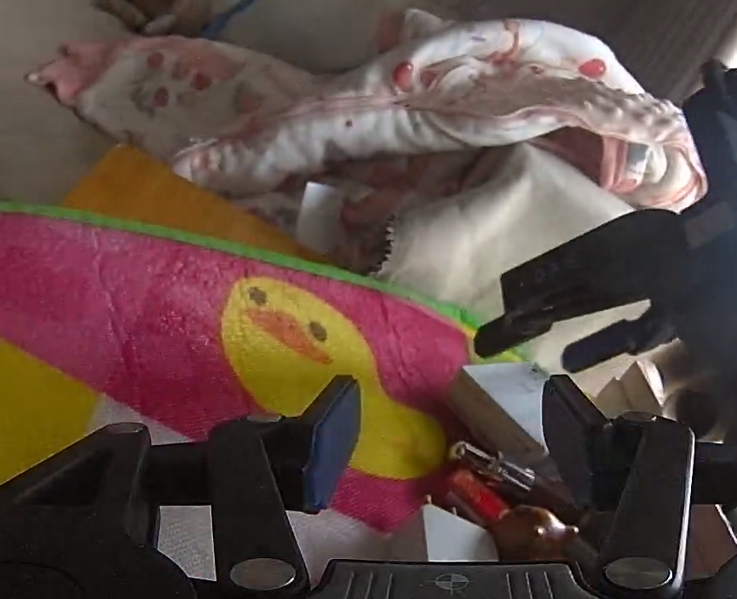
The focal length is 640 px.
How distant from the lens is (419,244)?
0.402 m

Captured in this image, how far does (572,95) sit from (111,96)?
1.304ft

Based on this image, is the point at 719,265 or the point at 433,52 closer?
the point at 719,265

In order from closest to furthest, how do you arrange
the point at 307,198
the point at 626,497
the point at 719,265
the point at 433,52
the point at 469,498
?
the point at 626,497 → the point at 719,265 → the point at 469,498 → the point at 307,198 → the point at 433,52

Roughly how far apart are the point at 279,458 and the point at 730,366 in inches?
7.35

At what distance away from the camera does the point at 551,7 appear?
3.531 ft

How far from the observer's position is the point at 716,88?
0.217 meters

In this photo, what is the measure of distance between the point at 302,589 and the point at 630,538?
1.50 inches

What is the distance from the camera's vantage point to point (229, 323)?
0.269 meters

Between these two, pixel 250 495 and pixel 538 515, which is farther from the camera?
pixel 538 515

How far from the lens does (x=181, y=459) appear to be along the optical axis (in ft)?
0.305

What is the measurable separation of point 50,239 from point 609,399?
30.7 cm

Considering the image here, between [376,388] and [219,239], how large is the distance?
117 millimetres

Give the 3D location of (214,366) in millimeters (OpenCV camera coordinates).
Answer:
(-59, 26, 238)

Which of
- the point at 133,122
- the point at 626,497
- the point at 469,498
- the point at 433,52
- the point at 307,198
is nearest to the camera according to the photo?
the point at 626,497

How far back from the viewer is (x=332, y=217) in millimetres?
433

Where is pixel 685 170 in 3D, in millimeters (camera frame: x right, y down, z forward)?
(260, -103, 472)

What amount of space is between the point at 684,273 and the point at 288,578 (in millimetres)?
203

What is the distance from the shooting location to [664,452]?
8.5cm

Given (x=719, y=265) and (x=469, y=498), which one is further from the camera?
(x=469, y=498)

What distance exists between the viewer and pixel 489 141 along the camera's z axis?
44.8cm

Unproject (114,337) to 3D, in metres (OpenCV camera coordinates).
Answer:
(-0.091, 0.015, 0.215)

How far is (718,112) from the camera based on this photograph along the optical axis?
0.708 ft
